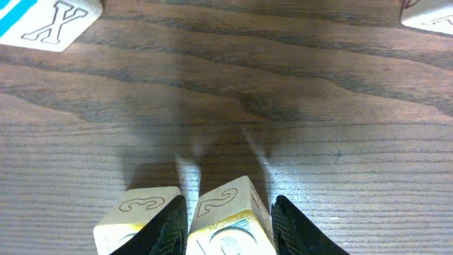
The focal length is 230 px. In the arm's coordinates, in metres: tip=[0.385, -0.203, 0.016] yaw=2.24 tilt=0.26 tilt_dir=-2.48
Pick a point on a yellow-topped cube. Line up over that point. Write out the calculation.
Yellow-topped cube: at (226, 204)
Where the gripper would land: (225, 209)
Error right in the picture ≈ 0.000 m
Error up in the picture ≈ 0.001 m
Picture right, in the arm's axes = (cos(yaw), sin(yaw)) = (cos(2.24), sin(2.24)) = (-0.620, 0.784)
Picture up, in the arm's axes = (-sin(yaw), cos(yaw)) = (-0.784, -0.620)
Move = error right × picture right + error up × picture up = 0.000 × (-0.620, 0.784) + 0.001 × (-0.784, -0.620) = (-0.001, -0.001) m
Goal = tip + move = (0.385, -0.203) + (-0.001, -0.001) = (0.384, -0.204) m
Length of the move = √((-0.001)² + (-0.001)²) = 0.001 m
Lined up already (within 0.02 m)? 0.001 < 0.02, so yes
